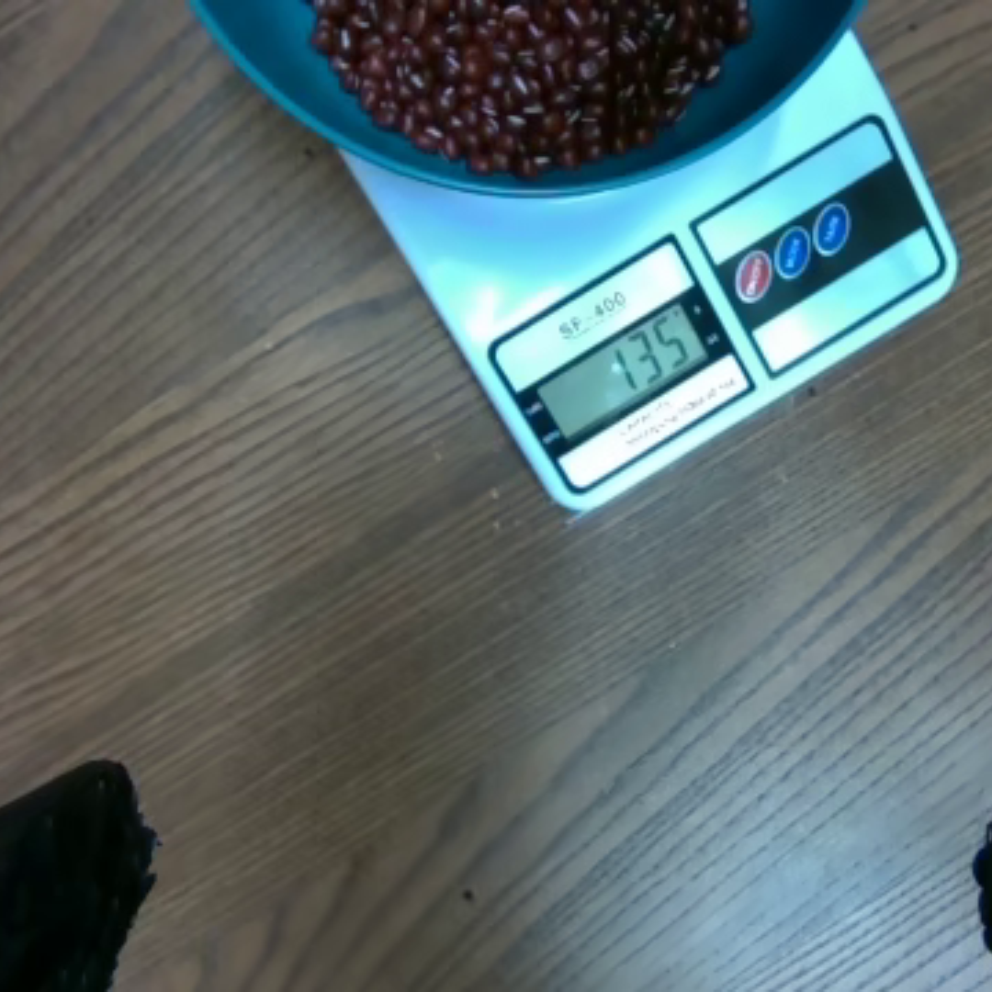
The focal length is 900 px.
Along where the gripper points, the separation between its tips and the scale at (x=445, y=246) is 20.6 cm.
Relative to the gripper, the scale at (x=445, y=246) is on the left.
In the gripper's camera frame, the direction toward the scale at (x=445, y=246) is up.
